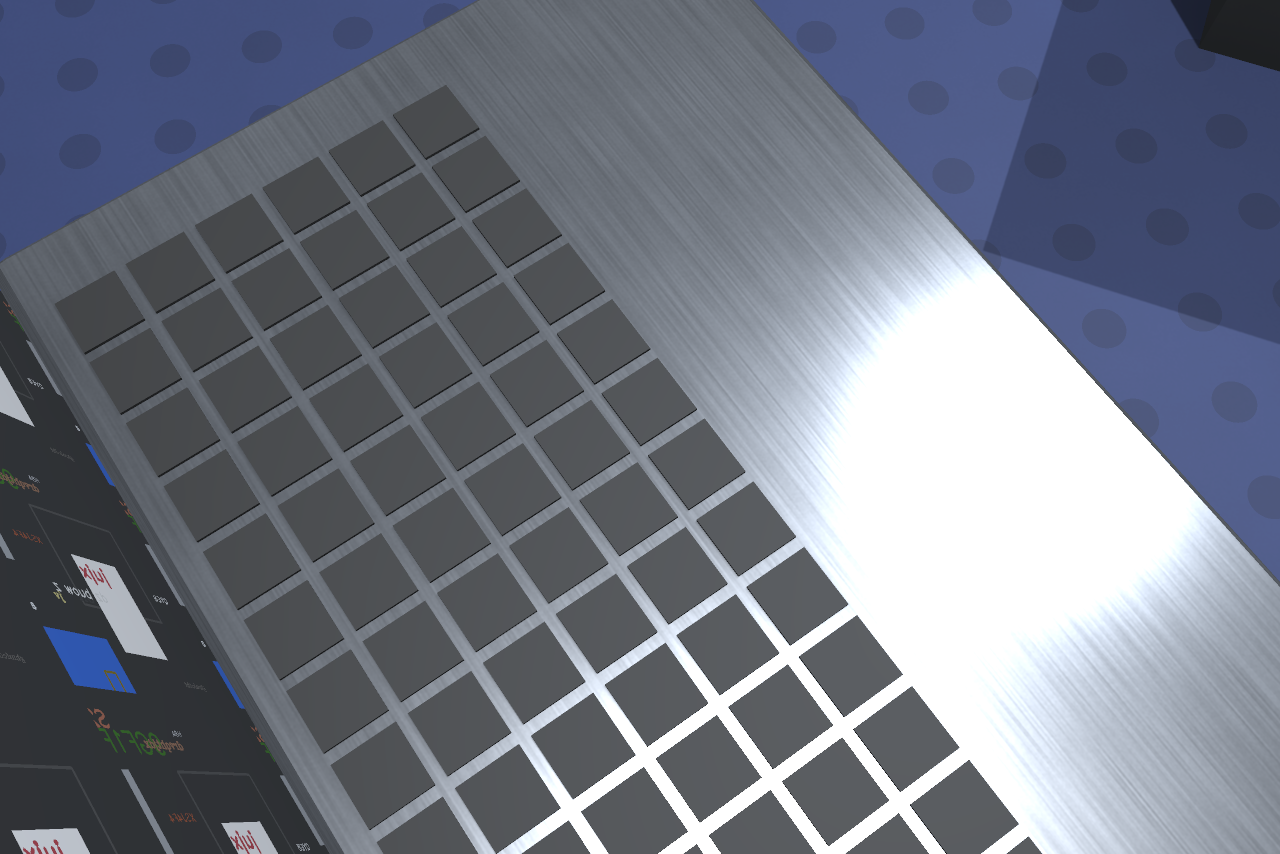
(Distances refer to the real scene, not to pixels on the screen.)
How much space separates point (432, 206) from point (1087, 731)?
195 millimetres

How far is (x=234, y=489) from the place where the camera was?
0.31 m

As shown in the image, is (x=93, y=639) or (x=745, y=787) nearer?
(x=93, y=639)

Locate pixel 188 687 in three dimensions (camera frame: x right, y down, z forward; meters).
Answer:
(-0.088, 0.051, 0.265)

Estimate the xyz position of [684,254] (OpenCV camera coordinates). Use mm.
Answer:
(11, -42, 334)

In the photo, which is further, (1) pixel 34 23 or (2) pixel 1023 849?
(1) pixel 34 23

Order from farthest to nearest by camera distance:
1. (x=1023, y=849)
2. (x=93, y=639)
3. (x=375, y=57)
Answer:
1. (x=375, y=57)
2. (x=1023, y=849)
3. (x=93, y=639)

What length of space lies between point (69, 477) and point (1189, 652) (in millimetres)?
241

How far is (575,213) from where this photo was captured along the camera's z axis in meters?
0.34

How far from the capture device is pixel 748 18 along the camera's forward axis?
0.36 metres

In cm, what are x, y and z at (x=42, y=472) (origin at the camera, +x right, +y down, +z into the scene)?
(-11.9, 0.9, 27.1)

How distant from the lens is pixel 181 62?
0.37 meters

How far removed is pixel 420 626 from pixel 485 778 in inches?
1.42

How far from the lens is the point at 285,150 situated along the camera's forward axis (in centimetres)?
34.6

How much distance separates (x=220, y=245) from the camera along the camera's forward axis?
334mm

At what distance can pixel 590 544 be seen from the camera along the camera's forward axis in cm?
30.5

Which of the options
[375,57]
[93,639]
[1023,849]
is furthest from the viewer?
[375,57]

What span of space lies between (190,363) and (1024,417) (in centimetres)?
19.6

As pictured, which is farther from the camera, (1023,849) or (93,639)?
(1023,849)

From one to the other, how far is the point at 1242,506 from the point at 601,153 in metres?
0.18

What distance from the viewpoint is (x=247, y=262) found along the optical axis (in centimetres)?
33.3

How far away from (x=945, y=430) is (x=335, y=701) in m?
0.15

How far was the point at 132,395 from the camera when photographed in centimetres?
31.9
